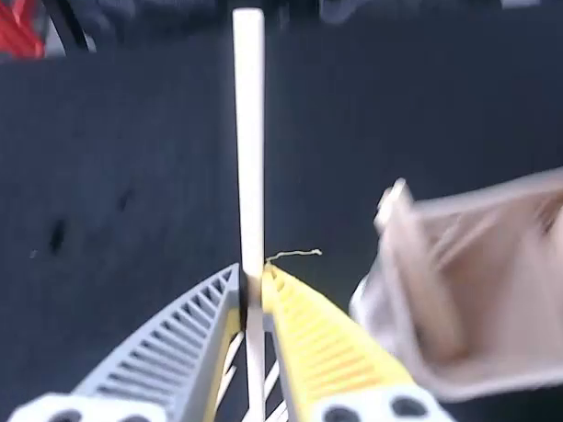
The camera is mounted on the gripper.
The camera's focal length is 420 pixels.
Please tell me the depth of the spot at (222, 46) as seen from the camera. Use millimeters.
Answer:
Roughly 420 millimeters from the viewpoint.
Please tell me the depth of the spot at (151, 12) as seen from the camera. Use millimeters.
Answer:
Roughly 622 millimeters from the viewpoint.
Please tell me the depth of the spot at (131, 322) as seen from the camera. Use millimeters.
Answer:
Roughly 337 millimeters from the viewpoint.
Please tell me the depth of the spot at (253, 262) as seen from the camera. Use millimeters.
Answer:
Roughly 125 millimeters from the viewpoint.
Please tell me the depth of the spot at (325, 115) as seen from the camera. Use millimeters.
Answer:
Roughly 389 millimeters from the viewpoint.
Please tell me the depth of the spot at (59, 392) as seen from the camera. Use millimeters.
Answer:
Roughly 321 millimeters from the viewpoint.
